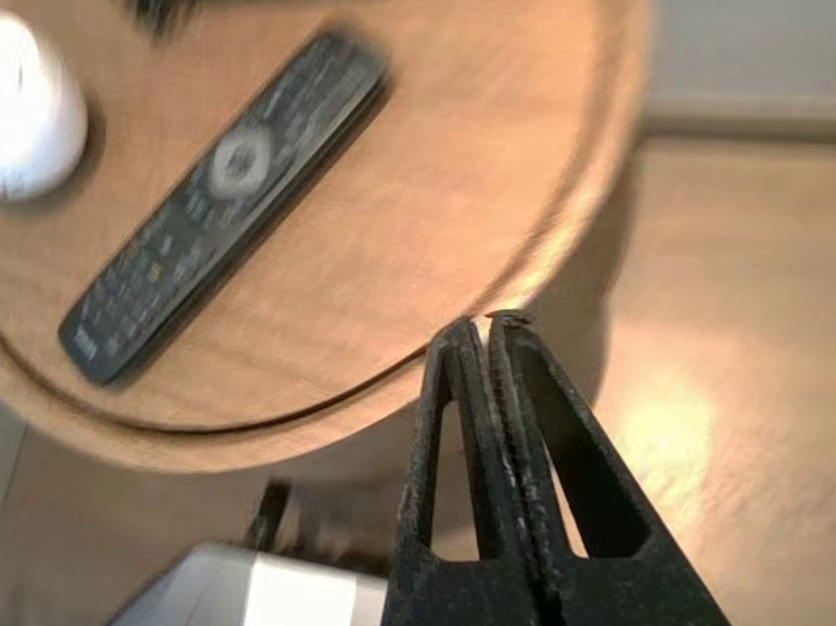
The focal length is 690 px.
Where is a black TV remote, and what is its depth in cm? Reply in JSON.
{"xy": [190, 244], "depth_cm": 34.9}
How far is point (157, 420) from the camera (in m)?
0.35
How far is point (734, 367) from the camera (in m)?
0.79
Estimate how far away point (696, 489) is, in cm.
77.1
